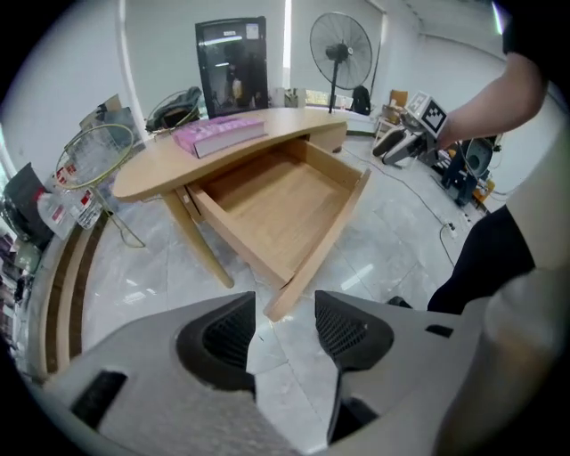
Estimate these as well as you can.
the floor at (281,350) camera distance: 362 millimeters
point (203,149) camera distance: 187 millimeters
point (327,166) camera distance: 366 millimeters
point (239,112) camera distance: 663 millimeters
